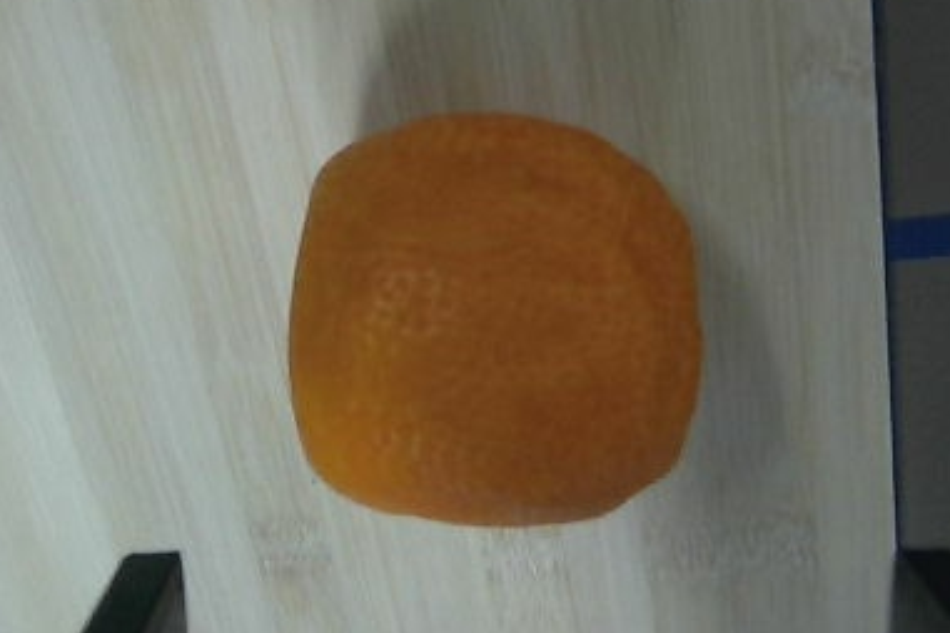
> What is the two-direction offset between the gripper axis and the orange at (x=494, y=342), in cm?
Left: 0.4 centimetres, then up: 2.9 centimetres
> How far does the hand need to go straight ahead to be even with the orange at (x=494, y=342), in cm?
Roughly 1.6 centimetres
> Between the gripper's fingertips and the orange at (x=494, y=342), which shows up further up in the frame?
The orange at (x=494, y=342)
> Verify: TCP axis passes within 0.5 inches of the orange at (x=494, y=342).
Nope
